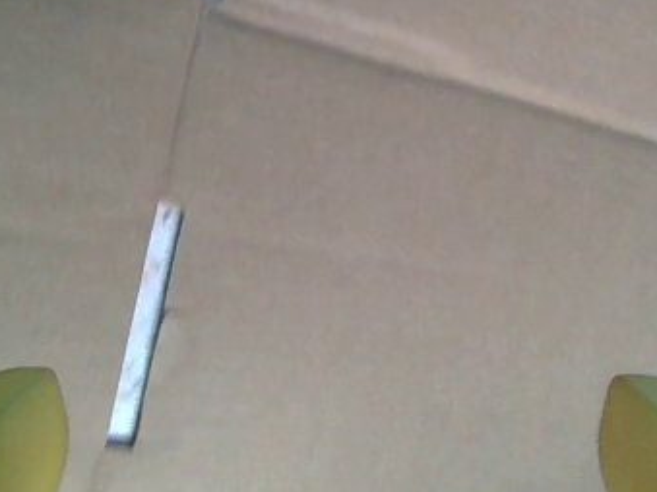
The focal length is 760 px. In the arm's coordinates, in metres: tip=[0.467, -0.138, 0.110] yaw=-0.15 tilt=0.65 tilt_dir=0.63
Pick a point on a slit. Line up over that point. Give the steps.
Slit: at (146, 322)
Where the gripper would land: (142, 269)
Error right in the image ≈ 0.001 m
Error up in the image ≈ -0.013 m
Image right, in the arm's axes = (cos(yaw), sin(yaw)) = (cos(-0.15), sin(-0.15)) = (0.989, -0.149)
Image up, in the arm's axes = (-sin(yaw), cos(yaw)) = (0.149, 0.989)
Move = error right × image right + error up × image up = 0.001 × (0.989, -0.149) + (-0.013) × (0.149, 0.989) = (-0.001, -0.013) m
New position = tip + move = (0.467, -0.138) + (-0.001, -0.013) = (0.466, -0.151) m
Length of the move = √((-0.001)² + (-0.013)²) = 0.013 m
Lined up before moving (within 0.02 m)? 0.013 < 0.02, so yes
